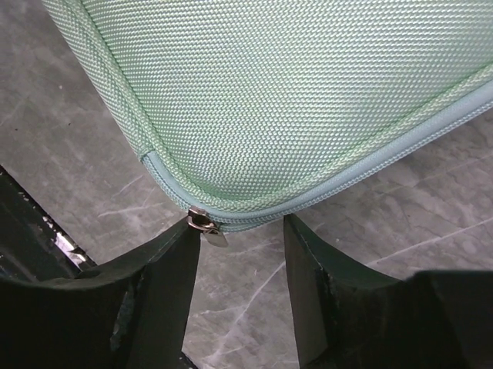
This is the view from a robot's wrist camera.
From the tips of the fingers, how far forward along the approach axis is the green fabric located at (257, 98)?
14 millimeters.
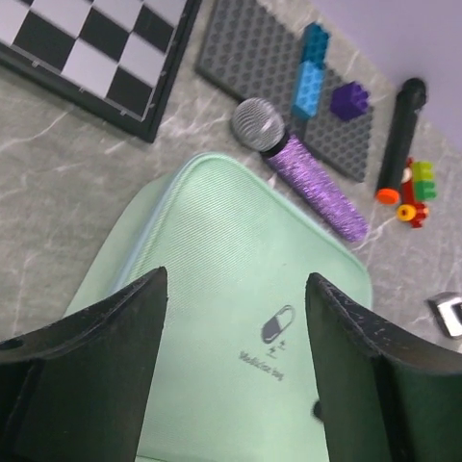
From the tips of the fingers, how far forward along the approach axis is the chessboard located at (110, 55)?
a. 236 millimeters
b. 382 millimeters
a
